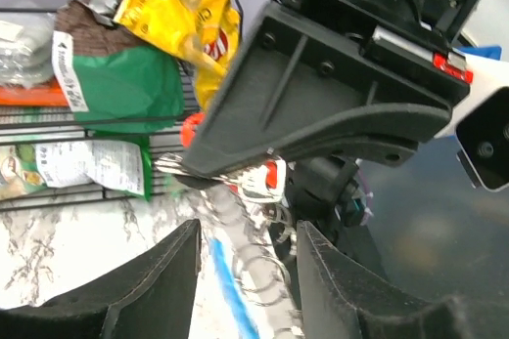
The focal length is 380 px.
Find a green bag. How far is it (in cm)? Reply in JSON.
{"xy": [115, 76], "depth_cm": 41.4}
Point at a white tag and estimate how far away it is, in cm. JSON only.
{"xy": [62, 40], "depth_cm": 38.3}
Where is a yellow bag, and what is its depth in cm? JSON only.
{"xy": [175, 6], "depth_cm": 41.3}
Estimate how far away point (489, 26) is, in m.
2.416
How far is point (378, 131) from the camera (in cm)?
18.1
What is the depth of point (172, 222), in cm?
58.1
